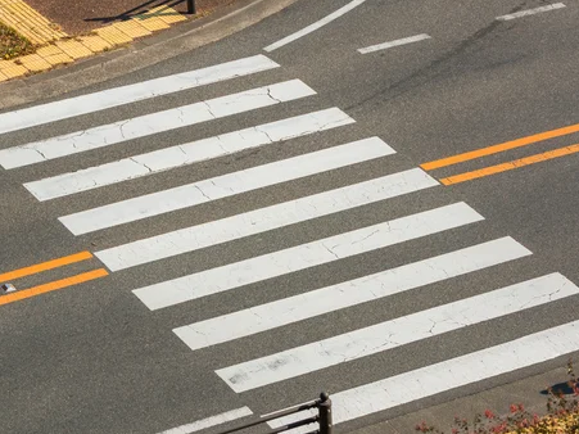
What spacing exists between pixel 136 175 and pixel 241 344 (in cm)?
355

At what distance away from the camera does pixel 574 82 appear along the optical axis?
2081 cm

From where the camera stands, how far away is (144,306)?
54.5 feet

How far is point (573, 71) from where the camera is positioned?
2107cm

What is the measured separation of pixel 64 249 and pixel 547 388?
559cm

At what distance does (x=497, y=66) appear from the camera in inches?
832

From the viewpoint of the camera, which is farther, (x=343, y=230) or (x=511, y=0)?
(x=511, y=0)

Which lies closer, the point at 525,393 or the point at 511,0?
the point at 525,393

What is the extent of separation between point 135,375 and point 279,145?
15.6 feet

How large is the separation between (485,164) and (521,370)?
3.89 m

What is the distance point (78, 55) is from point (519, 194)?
6576mm

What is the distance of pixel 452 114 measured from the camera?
65.8 feet

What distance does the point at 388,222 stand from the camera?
59.0 feet

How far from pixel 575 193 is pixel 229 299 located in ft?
15.1

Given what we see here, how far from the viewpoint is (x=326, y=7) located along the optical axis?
22.7 metres

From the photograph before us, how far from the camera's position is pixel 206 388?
15.5 meters

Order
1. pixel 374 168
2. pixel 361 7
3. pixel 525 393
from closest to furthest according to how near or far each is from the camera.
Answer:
pixel 525 393 < pixel 374 168 < pixel 361 7

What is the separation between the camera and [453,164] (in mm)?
19090

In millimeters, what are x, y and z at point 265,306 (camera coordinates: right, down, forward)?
(-260, 950, 16651)

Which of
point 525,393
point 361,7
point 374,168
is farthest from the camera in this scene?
point 361,7

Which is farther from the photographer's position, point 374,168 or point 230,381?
point 374,168

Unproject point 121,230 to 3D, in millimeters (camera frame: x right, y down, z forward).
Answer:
(-1921, 154, 17866)

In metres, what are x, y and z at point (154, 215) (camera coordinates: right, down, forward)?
(-1.56, -0.02, 18.10)
